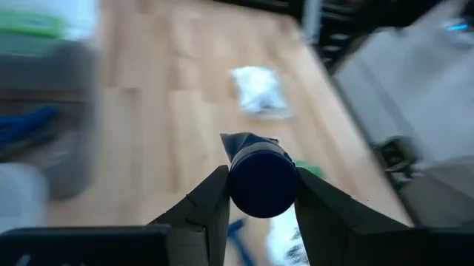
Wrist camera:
Input: I need to know: is the wooden table at <170, 104> nearer the camera than the grey bin at <52, 110> is?
Output: no
Input: I need to know: is the short black tube at <261, 175> nearer the camera than the white fluffy packet at <258, 90> is?
Output: yes
Input: I need to know: is the spot at pixel <274, 31> nearer the camera than the spot at pixel <440, 104> is?
Output: yes
Input: I need to know: is the spot at pixel <240, 224> nearer the camera than the spot at pixel <349, 220> is?
Output: no
Input: I need to know: is the spot at pixel <460, 168> nearer the camera than the spot at pixel <396, 191> is?
Output: no
Input: How far from the camera would you say the spot at pixel <286, 90> is, in cm? No need to be exact.
Output: Around 43cm.
